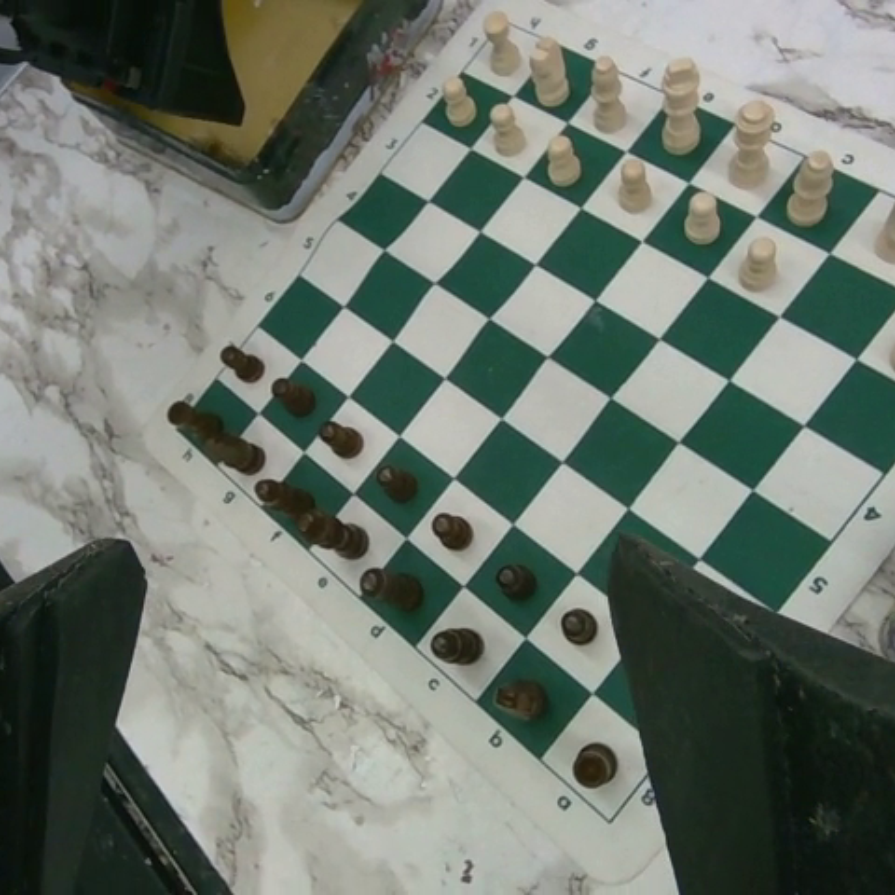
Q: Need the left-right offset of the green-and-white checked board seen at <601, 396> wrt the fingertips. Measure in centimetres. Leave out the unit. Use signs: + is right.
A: 10.0
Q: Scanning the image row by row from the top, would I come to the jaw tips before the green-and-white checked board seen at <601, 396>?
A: no
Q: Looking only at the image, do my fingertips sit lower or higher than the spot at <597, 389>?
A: lower
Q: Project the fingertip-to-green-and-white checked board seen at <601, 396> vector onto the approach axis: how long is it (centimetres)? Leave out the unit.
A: 18.3
